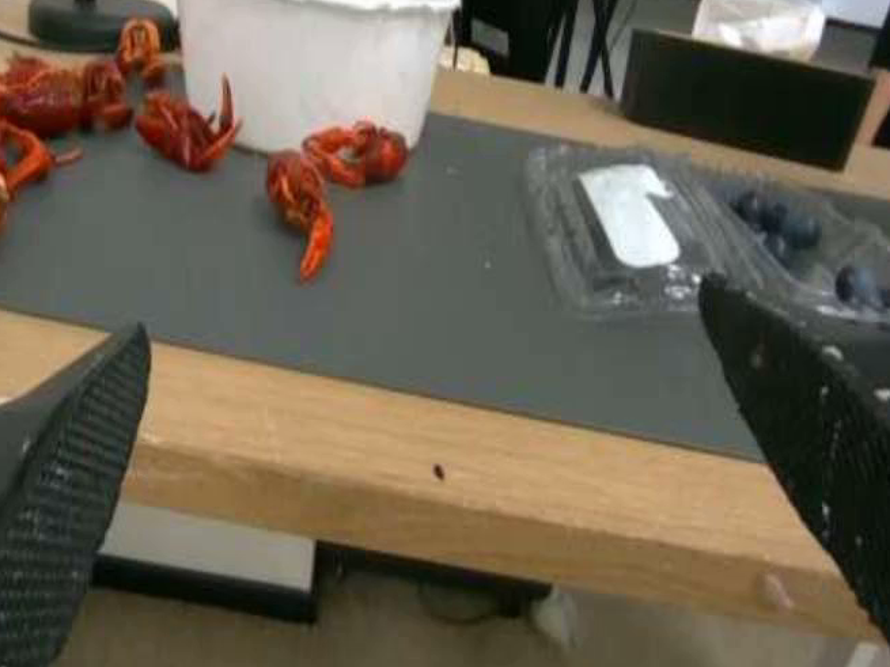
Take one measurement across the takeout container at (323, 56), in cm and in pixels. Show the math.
Physical size ≈ 18.1 cm
Edge pixels: (180, 37), (433, 72)
Size in pixels = √((433 − 180)² + (72 − 37)²) = 255 px
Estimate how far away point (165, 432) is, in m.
0.23
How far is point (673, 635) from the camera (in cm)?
125.6
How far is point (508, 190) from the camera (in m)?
0.48
